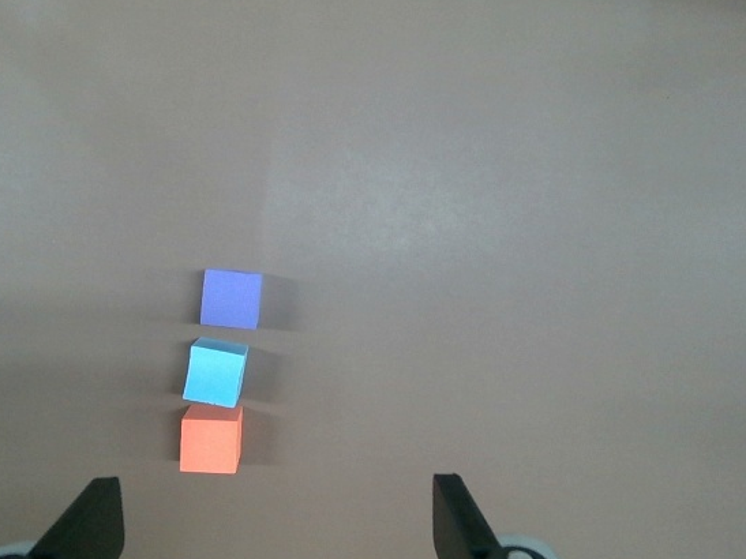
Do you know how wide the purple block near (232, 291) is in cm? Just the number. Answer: 6.2
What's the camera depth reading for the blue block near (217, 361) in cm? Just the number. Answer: 57.8
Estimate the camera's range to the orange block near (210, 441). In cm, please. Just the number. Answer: 58.5
